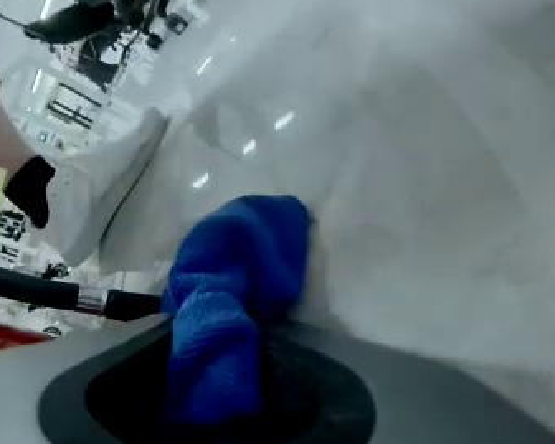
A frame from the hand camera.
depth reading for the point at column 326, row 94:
126mm
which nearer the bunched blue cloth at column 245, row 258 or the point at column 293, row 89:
the bunched blue cloth at column 245, row 258
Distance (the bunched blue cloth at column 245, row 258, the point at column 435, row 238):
68mm
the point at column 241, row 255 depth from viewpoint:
101mm
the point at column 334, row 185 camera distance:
107mm
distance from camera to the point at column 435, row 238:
77mm
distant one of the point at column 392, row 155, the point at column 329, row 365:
the point at column 392, row 155
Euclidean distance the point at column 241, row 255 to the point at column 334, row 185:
48mm
